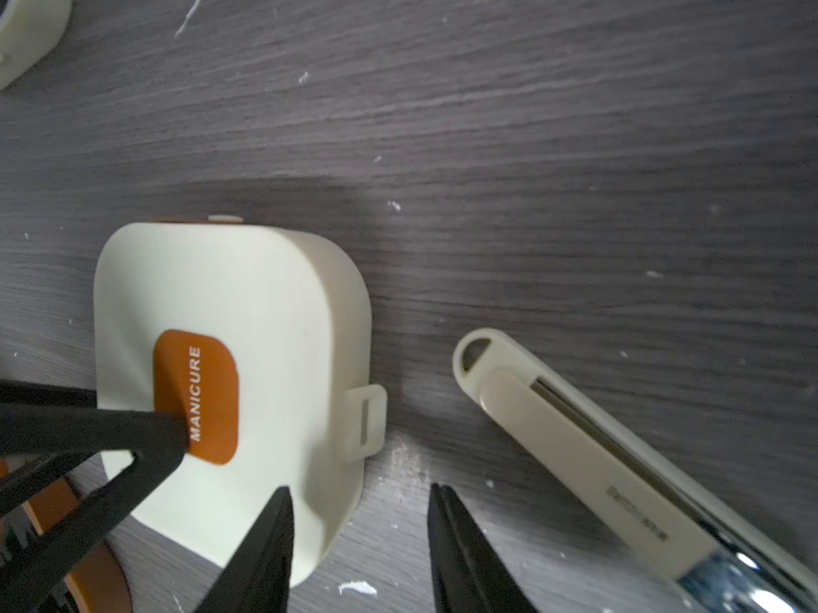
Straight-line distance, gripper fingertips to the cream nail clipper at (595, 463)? 56 mm.
